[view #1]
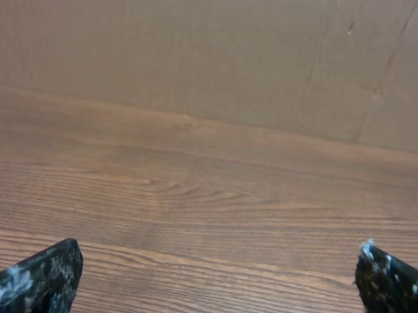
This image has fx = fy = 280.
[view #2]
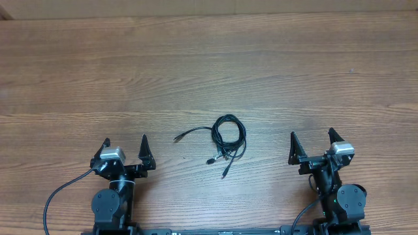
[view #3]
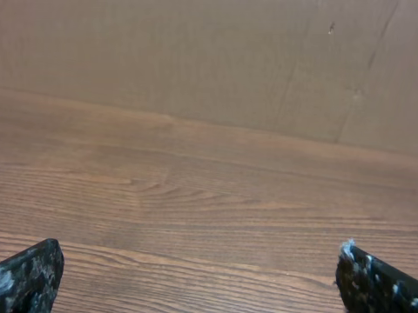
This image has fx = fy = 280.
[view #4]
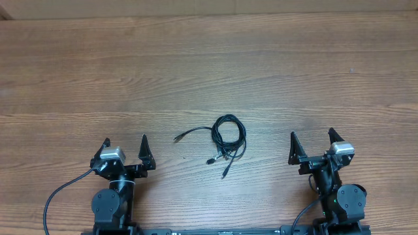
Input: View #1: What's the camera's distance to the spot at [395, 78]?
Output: 54.7 centimeters
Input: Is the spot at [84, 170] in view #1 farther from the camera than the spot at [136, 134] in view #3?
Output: no
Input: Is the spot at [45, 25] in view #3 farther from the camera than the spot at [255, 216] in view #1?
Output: yes
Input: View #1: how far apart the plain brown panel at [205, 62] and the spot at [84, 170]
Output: 31.0 centimeters
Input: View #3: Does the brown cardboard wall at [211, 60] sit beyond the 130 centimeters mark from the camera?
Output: no
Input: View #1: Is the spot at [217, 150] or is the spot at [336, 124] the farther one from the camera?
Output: the spot at [336, 124]
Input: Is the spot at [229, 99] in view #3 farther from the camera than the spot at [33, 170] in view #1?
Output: yes
